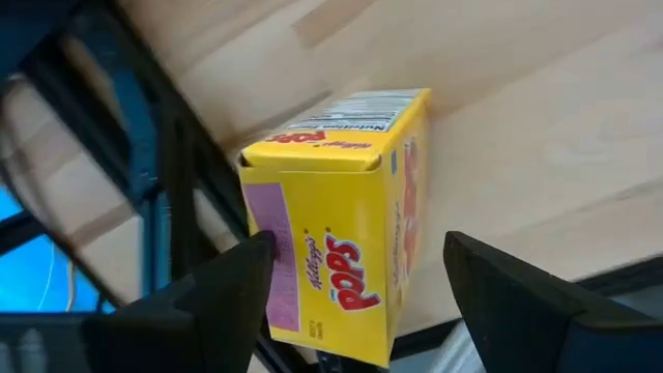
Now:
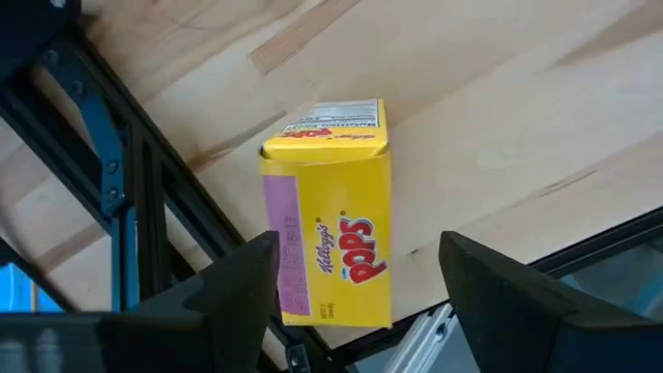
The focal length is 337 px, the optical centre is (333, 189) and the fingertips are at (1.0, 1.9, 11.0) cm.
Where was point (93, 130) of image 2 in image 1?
[125, 106]
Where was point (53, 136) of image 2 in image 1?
[83, 110]
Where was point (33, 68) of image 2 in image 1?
[63, 36]
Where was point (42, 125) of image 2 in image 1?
[72, 99]
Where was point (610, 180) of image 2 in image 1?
out of view
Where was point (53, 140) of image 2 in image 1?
[83, 115]
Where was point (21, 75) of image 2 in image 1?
[50, 43]
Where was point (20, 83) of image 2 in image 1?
[50, 52]
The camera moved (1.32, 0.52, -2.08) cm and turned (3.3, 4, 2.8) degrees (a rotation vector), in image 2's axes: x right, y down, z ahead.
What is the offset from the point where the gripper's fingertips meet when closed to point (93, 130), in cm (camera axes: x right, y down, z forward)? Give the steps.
Same point in image 1: (125, 106)
Lens distortion: small
Corrected for the turn = (125, 106) rotated by (-3.3, -4, -2.8) degrees = (90, 134)
Disparity in y = 134 − 130 = 4 px, too small to triangulate
Depth ≈ 18.5 cm
Right of the camera ≈ -13.4 cm
Down from the camera ≈ -3.3 cm
From the fingertips = (right, down, depth) − fingertips = (-13.4, -3.3, 18.5) − (1.0, 1.9, 11.0) = (-14.4, -5.2, 7.5) cm
Between the fingers? no
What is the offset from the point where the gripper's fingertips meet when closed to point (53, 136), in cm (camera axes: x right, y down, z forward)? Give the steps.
Same point in image 1: (83, 110)
Lens distortion: small
Corrected for the turn = (83, 110) rotated by (-3.3, -4, -2.8) degrees = (44, 140)
Disparity in x = 44 − 53 = -9 px, too small to triangulate
Depth ≈ 20.7 cm
Right of the camera ≈ -17.5 cm
Down from the camera ≈ -3.3 cm
From the fingertips = (right, down, depth) − fingertips = (-17.5, -3.3, 20.7) − (1.0, 1.9, 11.0) = (-18.5, -5.2, 9.7) cm
Between the fingers? no
